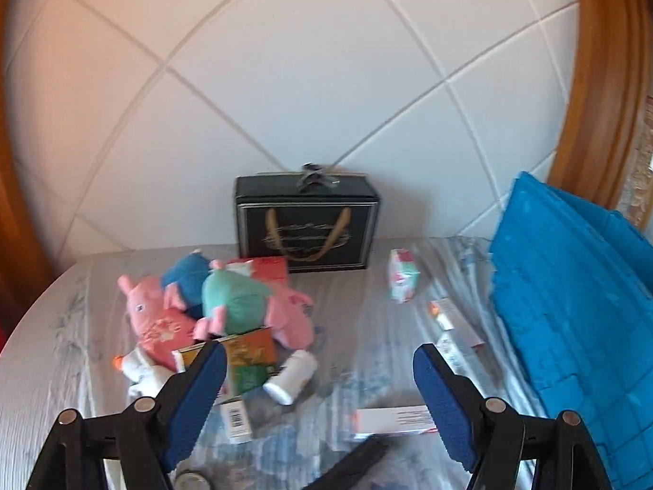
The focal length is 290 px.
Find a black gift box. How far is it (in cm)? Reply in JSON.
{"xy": [307, 222], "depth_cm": 58.1}
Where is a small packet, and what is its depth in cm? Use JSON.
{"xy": [402, 274], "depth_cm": 57.3}
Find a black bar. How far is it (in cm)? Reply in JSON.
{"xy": [338, 479], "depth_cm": 29.8}
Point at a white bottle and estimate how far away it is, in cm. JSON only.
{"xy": [292, 377], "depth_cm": 40.6}
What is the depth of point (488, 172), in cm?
70.5
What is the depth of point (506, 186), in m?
0.74
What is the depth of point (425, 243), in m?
0.79
